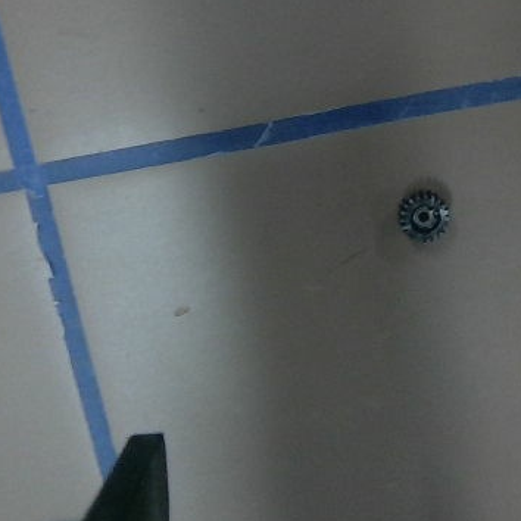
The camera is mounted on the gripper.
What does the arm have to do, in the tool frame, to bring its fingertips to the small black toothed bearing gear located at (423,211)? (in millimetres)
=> It's 32mm to the right, 39mm up and 132mm forward.
